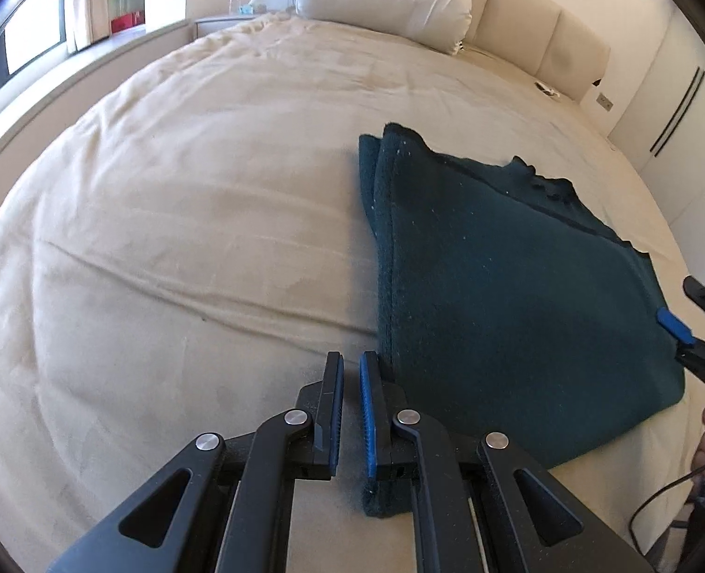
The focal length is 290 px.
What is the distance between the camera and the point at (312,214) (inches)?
~7.2 inches
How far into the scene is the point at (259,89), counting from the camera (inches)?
~10.8 inches
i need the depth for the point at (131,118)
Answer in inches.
~8.3 inches
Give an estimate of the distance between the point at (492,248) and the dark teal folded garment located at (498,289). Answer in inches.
~1.3 inches
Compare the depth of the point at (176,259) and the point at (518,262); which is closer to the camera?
The point at (176,259)
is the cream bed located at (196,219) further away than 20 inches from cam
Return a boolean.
False
